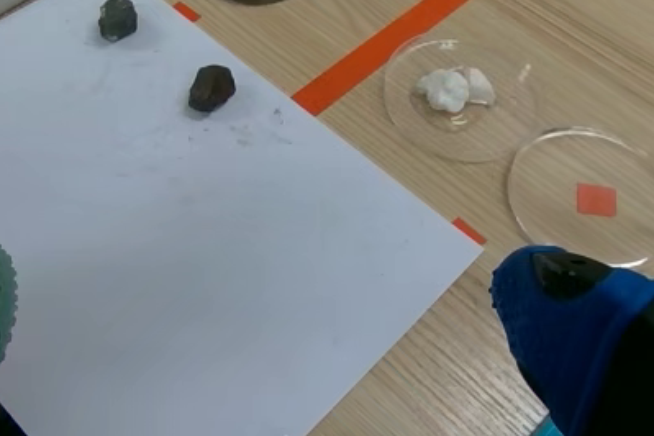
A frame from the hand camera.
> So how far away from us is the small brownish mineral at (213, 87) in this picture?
Roughly 343 mm.
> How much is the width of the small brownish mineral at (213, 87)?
Roughly 24 mm.
